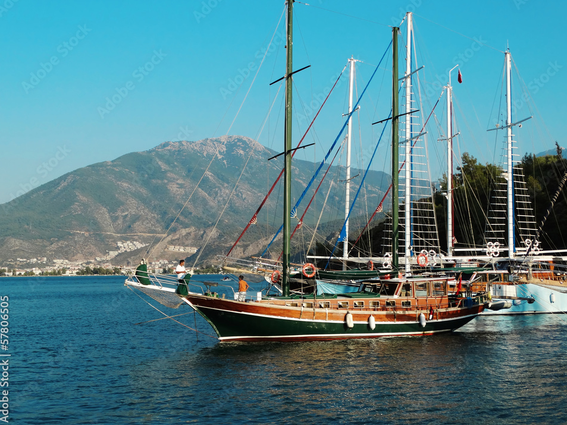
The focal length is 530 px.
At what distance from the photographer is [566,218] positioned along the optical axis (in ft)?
245

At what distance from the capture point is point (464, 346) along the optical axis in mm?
34359

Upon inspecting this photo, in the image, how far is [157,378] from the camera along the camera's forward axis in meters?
27.0

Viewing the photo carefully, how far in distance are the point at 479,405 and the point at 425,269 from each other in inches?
804

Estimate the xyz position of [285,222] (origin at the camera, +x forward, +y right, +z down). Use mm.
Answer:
(36162, 165, 690)

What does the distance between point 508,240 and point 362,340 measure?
21.5 metres

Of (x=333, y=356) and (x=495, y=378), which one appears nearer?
(x=495, y=378)

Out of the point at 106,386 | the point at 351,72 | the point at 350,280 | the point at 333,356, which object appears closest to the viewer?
the point at 106,386

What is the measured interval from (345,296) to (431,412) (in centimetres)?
1567

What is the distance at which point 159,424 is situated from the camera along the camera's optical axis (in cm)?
1985

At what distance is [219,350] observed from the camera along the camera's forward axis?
3301 centimetres

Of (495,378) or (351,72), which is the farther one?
(351,72)

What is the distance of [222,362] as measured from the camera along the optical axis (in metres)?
29.8

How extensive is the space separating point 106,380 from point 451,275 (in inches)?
1159

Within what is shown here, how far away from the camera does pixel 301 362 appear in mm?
29083

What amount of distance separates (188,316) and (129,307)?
1040 inches

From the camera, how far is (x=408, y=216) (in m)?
45.2

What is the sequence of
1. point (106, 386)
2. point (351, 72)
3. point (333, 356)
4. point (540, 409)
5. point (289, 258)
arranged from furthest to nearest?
point (351, 72), point (289, 258), point (333, 356), point (106, 386), point (540, 409)

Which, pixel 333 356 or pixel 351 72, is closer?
pixel 333 356

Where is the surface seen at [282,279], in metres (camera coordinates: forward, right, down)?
(36.82, -0.08, 4.62)

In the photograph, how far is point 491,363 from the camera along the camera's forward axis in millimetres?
29218

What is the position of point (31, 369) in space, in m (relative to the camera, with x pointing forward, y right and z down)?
(30.72, -14.52, 9.04)

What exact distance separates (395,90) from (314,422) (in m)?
29.7
